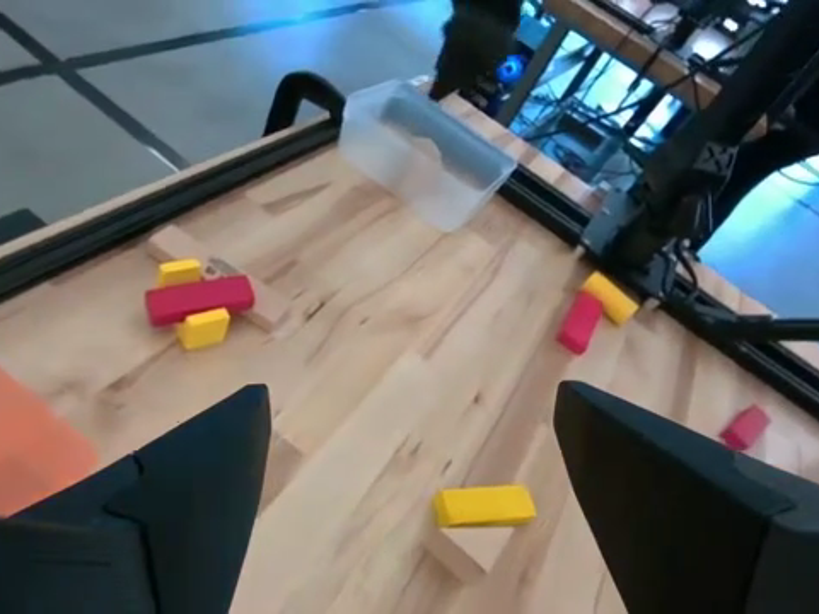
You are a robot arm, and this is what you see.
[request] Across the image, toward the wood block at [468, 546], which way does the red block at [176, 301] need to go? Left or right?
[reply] right
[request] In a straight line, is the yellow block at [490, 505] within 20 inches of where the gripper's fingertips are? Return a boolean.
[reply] true
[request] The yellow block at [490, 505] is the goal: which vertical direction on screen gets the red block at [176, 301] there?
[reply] down
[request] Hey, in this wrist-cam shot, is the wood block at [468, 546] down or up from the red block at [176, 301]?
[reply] down
